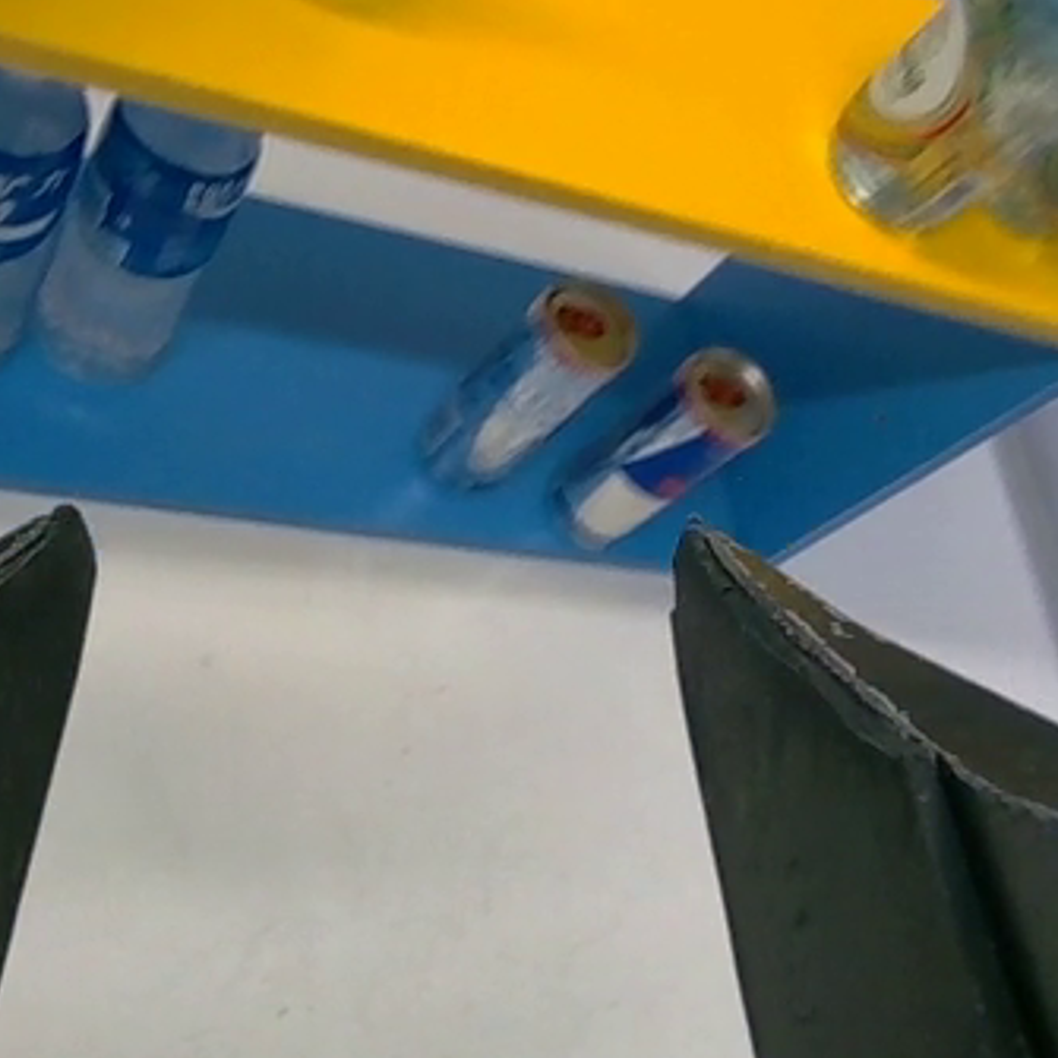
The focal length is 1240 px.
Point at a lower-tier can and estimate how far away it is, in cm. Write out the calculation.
Pixel: (718, 412)
Opposite edges: (637, 422), (697, 483)
Apparent span = sqrt((697 - 637)^2 + (483 - 422)^2) = 86 px
True span: about 4.3 cm
Depth = focal length * true span / apparent span = 1240 * 4.3 / 86 = 62.0 cm
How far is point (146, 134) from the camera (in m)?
0.469
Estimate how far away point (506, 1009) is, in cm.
54.9
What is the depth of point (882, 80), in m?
0.463
